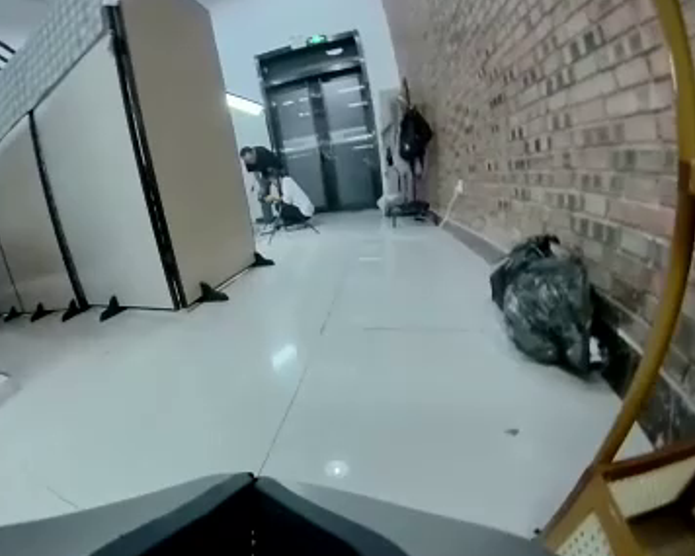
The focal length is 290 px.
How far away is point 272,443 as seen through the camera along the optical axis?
1.601ft

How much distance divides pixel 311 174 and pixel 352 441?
558.7 centimetres

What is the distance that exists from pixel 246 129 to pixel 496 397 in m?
5.471

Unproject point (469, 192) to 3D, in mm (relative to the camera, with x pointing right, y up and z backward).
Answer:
(815, 569, -2009)

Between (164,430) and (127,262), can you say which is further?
(127,262)

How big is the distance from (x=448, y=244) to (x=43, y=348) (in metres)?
2.538

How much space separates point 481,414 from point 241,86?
620.3 cm

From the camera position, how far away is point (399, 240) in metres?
2.450

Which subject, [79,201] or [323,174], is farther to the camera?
[323,174]

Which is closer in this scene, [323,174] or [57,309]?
[57,309]

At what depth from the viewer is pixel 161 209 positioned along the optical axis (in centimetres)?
107.1

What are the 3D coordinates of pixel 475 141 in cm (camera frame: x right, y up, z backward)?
(78.4, 81.2, -177.0)

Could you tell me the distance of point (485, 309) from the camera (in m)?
1.084

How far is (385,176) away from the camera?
199.74 inches

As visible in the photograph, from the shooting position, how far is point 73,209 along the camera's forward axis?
1.131m

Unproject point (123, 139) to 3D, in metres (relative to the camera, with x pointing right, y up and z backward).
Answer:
(-0.864, 0.624, -0.954)

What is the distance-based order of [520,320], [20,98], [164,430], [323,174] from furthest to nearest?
[323,174], [20,98], [520,320], [164,430]

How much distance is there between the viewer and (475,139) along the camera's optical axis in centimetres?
175.9

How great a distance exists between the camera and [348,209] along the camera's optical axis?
5752 mm

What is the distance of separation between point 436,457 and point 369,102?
18.674ft

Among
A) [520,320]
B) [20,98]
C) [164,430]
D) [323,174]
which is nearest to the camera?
[164,430]

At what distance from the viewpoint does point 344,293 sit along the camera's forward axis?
1.300 metres

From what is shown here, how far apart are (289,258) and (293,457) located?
1758 mm
